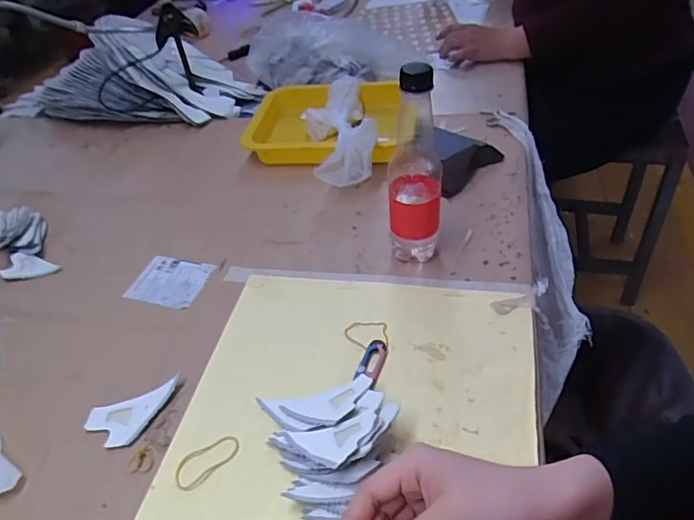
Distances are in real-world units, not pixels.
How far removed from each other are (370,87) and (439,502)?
0.671m

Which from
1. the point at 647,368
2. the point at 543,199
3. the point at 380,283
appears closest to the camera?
the point at 380,283

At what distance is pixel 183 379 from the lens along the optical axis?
522 mm

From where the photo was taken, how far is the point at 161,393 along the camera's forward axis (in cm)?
50.6

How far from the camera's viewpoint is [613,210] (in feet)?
5.252

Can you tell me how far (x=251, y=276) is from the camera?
0.615m

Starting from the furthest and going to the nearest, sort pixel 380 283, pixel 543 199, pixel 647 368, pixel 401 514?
pixel 647 368
pixel 543 199
pixel 380 283
pixel 401 514

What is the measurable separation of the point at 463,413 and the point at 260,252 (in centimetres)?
31.1

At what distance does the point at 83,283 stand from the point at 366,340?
1.186 feet

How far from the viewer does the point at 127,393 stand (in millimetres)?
517

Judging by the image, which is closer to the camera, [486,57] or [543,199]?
[543,199]

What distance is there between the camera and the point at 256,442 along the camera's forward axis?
18.34 inches

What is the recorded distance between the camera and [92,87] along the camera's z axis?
91.5 cm

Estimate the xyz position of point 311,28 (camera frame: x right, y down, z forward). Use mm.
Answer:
(-63, -417, 962)

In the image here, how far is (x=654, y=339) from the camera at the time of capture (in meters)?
0.976

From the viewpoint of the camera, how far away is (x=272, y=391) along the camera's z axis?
0.499 metres

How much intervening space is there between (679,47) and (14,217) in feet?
3.946

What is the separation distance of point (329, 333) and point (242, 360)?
0.091 meters

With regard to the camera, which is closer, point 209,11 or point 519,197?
point 519,197

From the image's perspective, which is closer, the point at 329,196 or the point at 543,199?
the point at 329,196

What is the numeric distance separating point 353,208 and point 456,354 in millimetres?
257

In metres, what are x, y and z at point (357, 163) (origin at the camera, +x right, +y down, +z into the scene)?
(0.014, -0.126, 0.700)

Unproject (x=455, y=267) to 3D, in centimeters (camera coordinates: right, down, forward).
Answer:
(12.1, 0.9, 59.3)
